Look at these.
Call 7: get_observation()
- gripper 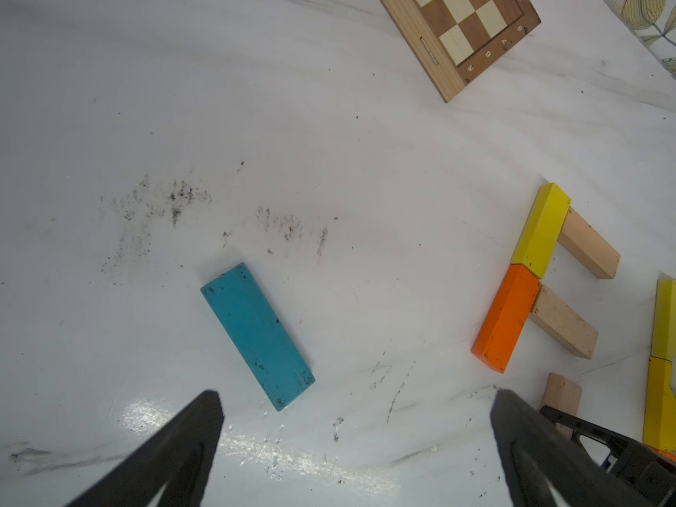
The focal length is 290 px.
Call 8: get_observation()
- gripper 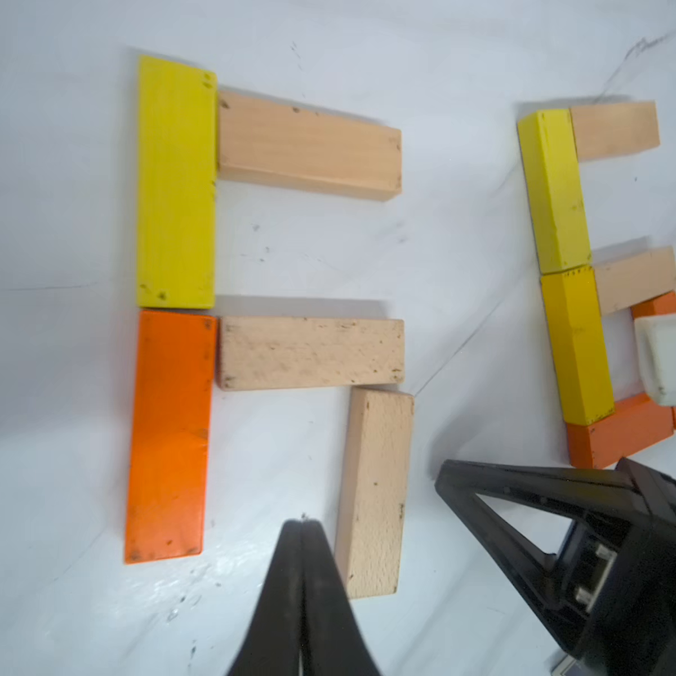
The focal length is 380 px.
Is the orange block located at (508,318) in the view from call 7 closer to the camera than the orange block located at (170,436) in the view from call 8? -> Nope
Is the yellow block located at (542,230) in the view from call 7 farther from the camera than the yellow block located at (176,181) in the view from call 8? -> Yep
